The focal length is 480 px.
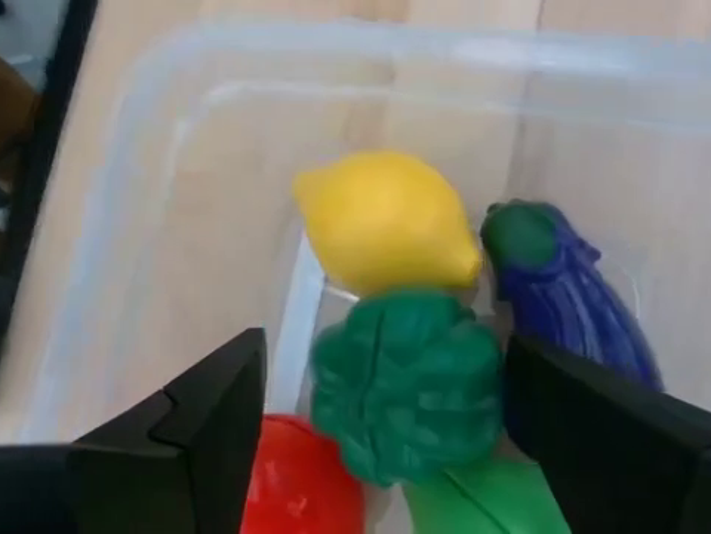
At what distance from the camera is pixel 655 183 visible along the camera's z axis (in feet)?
0.498

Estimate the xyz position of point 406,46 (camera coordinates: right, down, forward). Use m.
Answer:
(0.019, -0.081, 0.177)

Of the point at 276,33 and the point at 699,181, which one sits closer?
the point at 699,181

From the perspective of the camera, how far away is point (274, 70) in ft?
0.622

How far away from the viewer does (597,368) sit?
0.088 meters

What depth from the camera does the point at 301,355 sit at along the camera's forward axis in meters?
0.168

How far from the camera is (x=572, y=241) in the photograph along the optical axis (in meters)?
0.127

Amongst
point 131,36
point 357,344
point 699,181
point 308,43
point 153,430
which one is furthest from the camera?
point 131,36

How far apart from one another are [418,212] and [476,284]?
31mm

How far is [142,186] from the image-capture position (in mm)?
197

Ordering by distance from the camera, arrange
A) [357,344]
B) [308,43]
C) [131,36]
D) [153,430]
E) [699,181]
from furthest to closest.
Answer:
1. [131,36]
2. [308,43]
3. [699,181]
4. [357,344]
5. [153,430]

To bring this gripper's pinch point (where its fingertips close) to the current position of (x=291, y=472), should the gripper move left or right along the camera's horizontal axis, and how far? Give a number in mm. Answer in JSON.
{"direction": "left", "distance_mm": 24}

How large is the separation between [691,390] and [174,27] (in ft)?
0.770

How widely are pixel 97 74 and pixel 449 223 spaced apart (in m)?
0.184

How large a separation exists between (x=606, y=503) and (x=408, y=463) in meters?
0.042

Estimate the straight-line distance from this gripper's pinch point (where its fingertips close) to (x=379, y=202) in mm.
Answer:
39

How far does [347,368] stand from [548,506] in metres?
0.057

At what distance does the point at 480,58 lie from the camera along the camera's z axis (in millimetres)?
170

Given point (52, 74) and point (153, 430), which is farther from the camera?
point (52, 74)

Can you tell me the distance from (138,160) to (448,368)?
0.161 m

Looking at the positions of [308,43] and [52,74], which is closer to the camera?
[308,43]

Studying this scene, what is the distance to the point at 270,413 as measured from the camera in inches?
6.54

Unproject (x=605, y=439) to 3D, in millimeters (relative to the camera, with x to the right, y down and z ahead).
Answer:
(40, 27, 77)

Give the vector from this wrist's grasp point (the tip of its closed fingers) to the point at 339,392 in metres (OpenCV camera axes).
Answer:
(-0.010, 0.010, 0.006)

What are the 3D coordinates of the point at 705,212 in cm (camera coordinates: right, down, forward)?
(10.6, -1.6, 14.7)

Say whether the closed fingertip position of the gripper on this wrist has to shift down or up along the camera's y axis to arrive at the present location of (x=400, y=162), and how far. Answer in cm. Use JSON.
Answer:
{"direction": "up", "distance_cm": 4.7}

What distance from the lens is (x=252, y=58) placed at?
193mm
